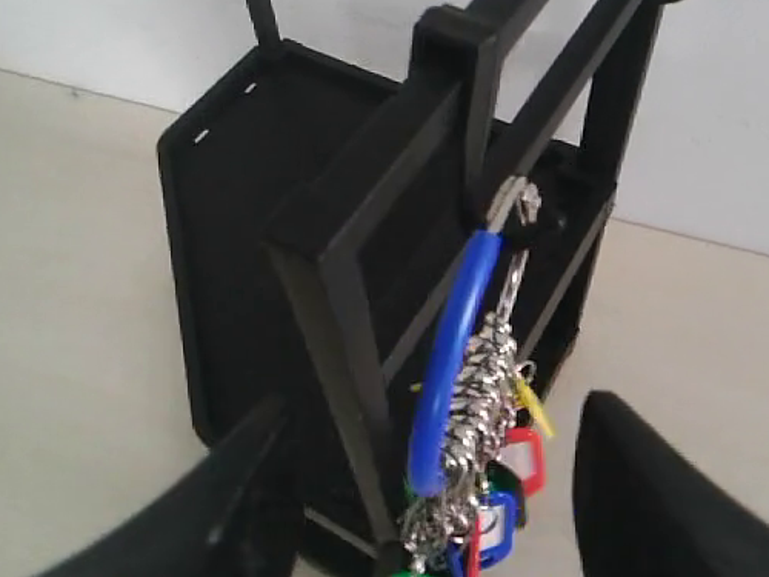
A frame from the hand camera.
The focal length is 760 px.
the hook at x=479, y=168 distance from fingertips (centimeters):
7.9
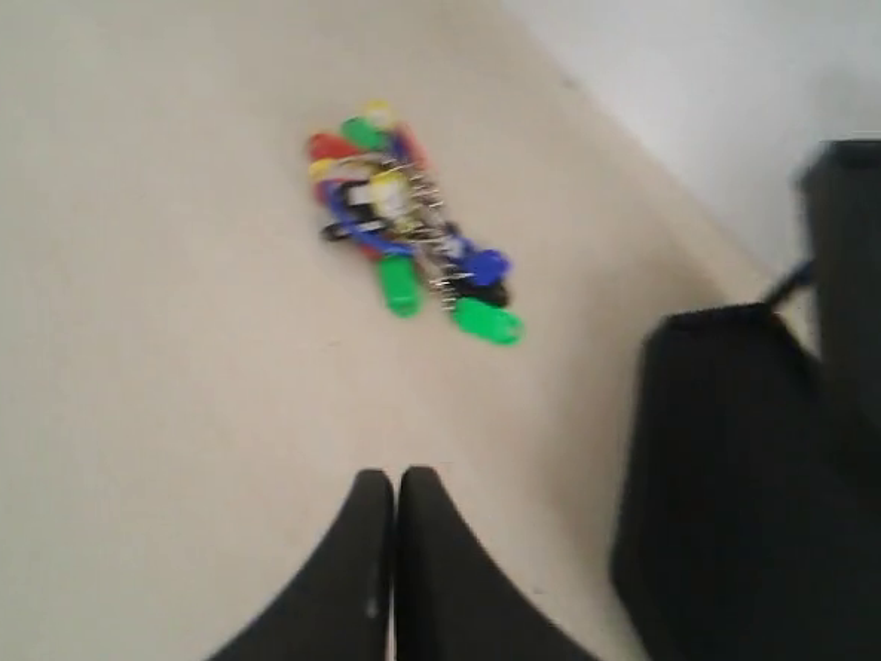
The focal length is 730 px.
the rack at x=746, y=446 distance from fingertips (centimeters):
41.0
